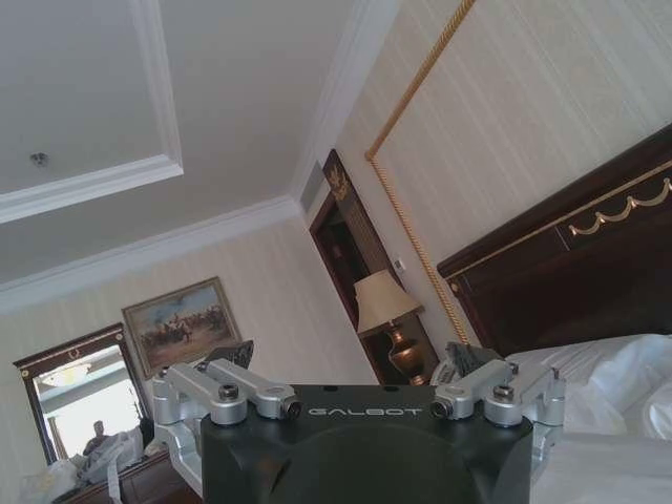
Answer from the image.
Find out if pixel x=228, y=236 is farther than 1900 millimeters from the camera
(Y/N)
Y
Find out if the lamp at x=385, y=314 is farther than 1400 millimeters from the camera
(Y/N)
Y
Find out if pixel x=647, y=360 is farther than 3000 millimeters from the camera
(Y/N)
N
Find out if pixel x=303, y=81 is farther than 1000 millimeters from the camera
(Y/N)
Y
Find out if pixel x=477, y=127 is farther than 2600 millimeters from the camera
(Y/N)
N
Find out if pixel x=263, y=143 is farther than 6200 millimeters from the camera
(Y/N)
N
